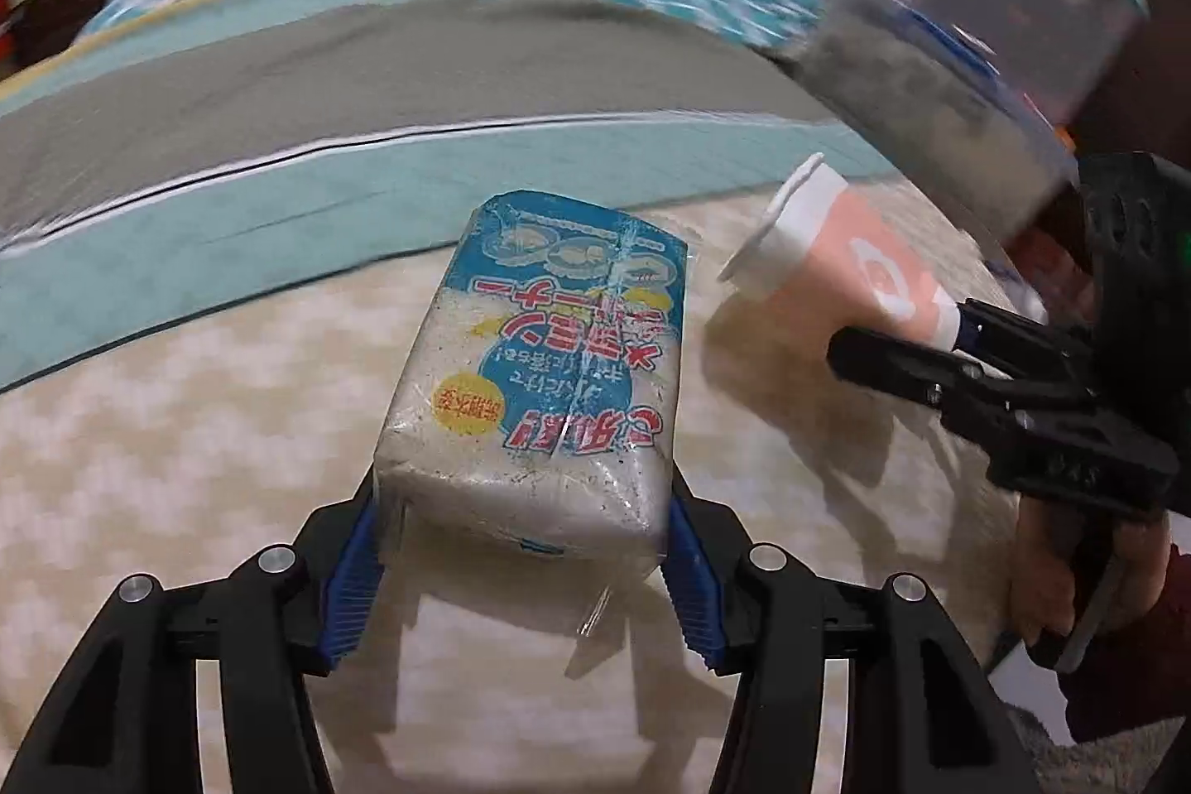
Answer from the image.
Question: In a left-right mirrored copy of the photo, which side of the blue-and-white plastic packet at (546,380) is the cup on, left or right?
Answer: Left

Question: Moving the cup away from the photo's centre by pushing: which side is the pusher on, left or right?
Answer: Left

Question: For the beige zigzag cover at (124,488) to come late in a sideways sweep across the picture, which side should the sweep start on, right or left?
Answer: Right

